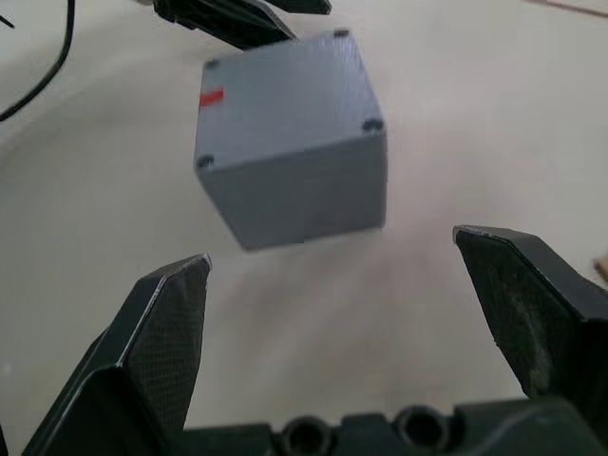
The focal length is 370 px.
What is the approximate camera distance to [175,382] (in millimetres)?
73

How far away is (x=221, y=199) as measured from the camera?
0.455 ft

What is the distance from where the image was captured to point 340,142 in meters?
0.125

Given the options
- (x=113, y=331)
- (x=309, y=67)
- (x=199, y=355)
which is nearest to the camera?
(x=113, y=331)

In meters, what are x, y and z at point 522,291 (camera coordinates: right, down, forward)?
(0.042, 0.012, 0.072)

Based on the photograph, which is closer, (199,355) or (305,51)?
(199,355)

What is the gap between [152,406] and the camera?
2.50 inches

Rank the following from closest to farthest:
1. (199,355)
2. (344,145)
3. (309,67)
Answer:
(199,355) < (344,145) < (309,67)

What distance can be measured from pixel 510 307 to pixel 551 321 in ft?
0.043

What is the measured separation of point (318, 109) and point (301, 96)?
0.45 inches

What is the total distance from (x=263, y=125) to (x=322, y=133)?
0.023 m

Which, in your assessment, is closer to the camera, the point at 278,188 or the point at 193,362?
the point at 193,362

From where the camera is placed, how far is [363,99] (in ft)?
0.446

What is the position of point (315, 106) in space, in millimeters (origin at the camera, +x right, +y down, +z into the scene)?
(4, -45, 137)

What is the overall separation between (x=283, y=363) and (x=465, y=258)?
72 mm

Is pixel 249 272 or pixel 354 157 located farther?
pixel 249 272

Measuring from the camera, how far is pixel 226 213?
0.476 ft

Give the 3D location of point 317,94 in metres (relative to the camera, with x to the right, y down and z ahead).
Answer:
(0.005, -0.052, 0.142)

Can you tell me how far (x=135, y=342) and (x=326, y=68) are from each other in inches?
5.04

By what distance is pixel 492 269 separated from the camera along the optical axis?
84mm

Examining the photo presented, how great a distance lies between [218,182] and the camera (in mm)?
131

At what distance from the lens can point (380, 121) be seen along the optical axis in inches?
4.97
